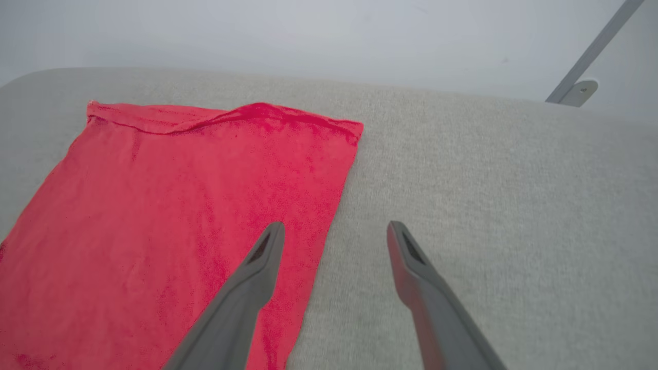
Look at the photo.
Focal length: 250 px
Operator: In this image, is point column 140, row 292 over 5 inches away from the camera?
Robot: Yes
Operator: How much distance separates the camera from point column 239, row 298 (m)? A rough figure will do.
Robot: Somewhere near 0.07 metres.
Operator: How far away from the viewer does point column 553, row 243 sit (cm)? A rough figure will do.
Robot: It's roughly 22 centimetres from the lens.
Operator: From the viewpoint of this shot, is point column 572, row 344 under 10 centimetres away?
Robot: No
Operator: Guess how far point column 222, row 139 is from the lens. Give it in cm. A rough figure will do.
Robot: Estimated at 29 centimetres.
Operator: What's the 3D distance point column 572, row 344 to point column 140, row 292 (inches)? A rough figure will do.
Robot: The distance is about 14 inches.
